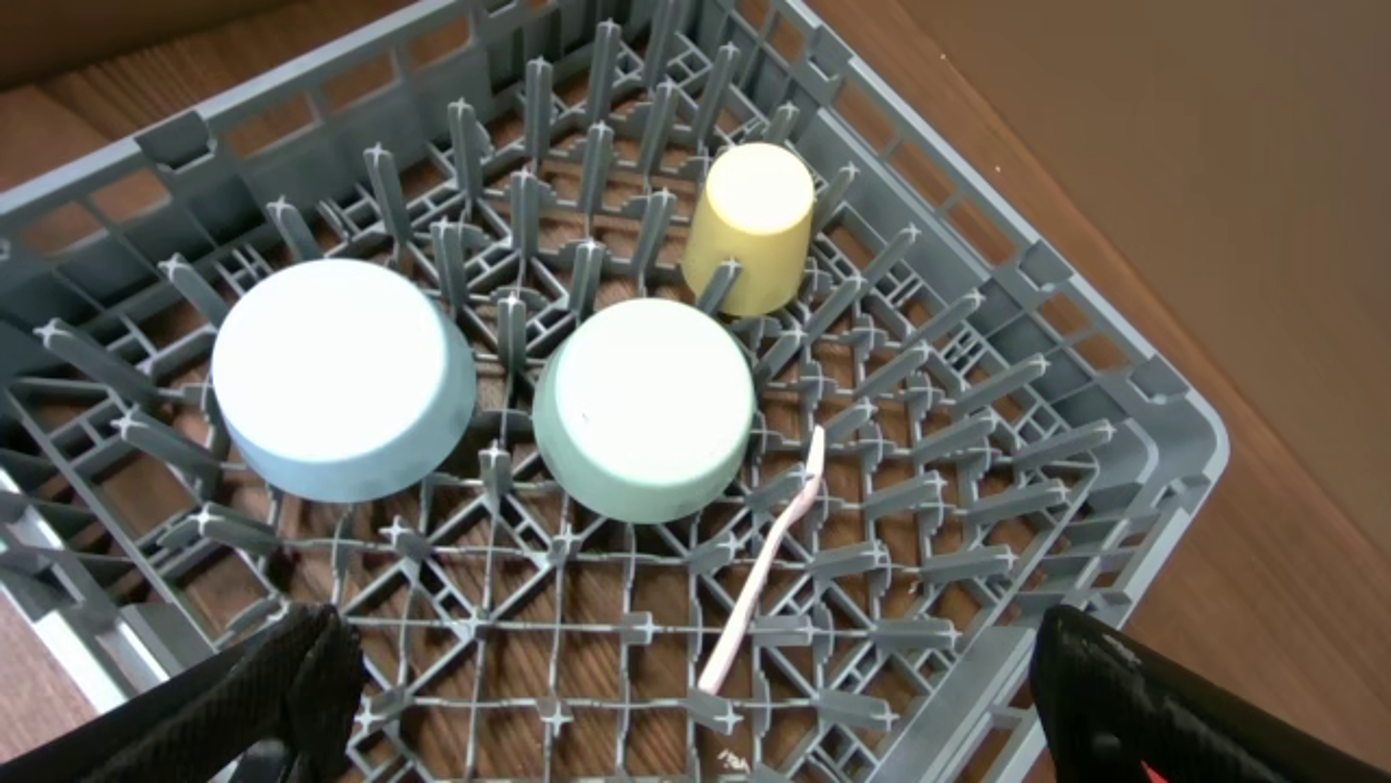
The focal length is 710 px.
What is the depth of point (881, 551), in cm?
37.1
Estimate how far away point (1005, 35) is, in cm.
55.9
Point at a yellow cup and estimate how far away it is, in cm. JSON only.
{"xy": [750, 225], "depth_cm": 36.8}
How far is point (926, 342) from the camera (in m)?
0.432
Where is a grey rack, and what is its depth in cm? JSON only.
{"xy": [1031, 442], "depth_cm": 48.2}
